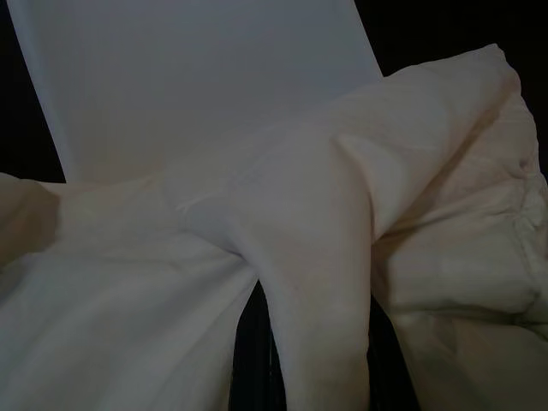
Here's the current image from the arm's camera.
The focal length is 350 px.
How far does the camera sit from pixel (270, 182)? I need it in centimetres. approx. 10.0 centimetres
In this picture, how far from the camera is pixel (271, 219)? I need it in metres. approx. 0.087 metres
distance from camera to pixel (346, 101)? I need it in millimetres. approx. 132 millimetres
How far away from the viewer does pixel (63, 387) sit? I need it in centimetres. approx. 10.7 centimetres
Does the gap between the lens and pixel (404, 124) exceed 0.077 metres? yes
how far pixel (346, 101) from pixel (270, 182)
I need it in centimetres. approx. 5.4 centimetres
